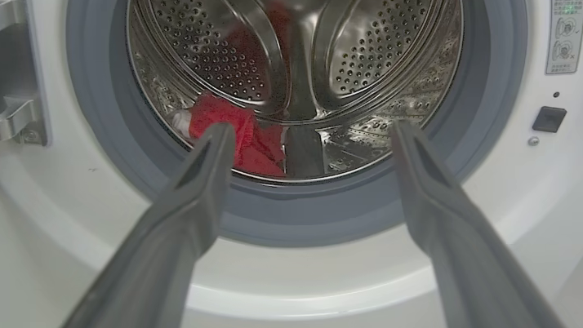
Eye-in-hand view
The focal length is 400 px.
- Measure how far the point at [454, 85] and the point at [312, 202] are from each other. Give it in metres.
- Close to 0.18 metres.
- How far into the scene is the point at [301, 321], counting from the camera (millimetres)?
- Its depth is about 444 millimetres.
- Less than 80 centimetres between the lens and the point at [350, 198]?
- yes
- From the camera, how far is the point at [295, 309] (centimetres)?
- Its depth is about 44 centimetres.
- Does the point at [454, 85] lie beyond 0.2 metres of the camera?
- yes
